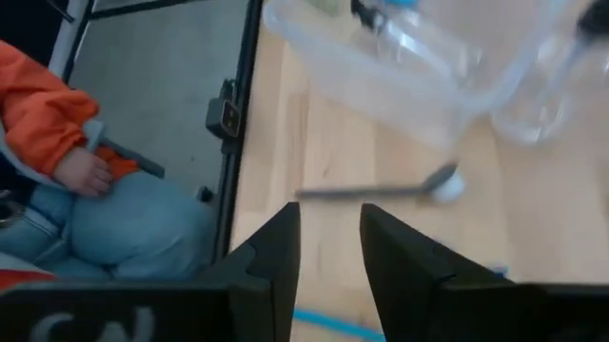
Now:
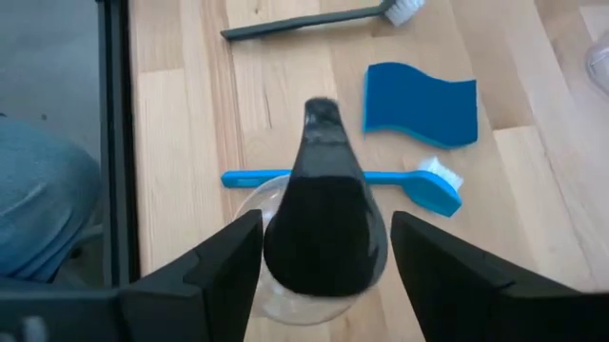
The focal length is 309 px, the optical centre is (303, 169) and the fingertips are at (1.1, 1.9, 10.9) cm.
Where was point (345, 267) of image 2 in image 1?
out of view
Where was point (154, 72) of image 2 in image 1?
[249, 212]
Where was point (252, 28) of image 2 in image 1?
[319, 190]
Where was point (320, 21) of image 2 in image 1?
[372, 191]
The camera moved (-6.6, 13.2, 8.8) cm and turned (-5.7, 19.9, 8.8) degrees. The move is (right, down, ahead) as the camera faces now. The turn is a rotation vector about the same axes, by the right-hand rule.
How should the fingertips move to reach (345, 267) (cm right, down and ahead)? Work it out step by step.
Match in image 1: out of view, so can't triangulate
Estimated depth ≈ 9.0 cm
Right of the camera = (x − centre x) × depth ÷ focal length = (345 − 303) × 9.0 ÷ 309 = 1.2 cm
Down from the camera = (y − centre y) × depth ÷ focal length = (267 − 169) × 9.0 ÷ 309 = 2.9 cm
Offset = (right, down, depth) − fingertips = (1.2, 2.9, 9.0) − (1.1, 1.9, 10.9) = (0.1, 1.0, -1.9) cm
If I closed now, would that point be between the fingertips? yes
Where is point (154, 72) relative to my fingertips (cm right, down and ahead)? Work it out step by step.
Match in image 1: (249, 212)
Lens distortion: small
Without the rotation = (249, 212) rotated by (5.7, -19.9, -8.8) degrees = (134, 202)
Shift in y = 202 − 72 = 130 px
Pixels from centre = 202 − 169 = 33 px
Depth = (focal length × move down − pixels from centre × move ahead) ÷ shift = (309 × 13.2 − 33 × 8.8) ÷ 130 = (4078.8 − 290.4) ÷ 130 = 3788.4 ÷ 130 = 29.1 cm
Right of the camera ≈ -14.2 cm
Down from the camera ≈ -9.3 cm
Offset = (right, down, depth) − fingertips = (-14.2, -9.3, 29.1) − (1.1, 1.9, 10.9) = (-15.3, -11.2, 18.2) cm
If I closed now, would that point be between the fingertips? no
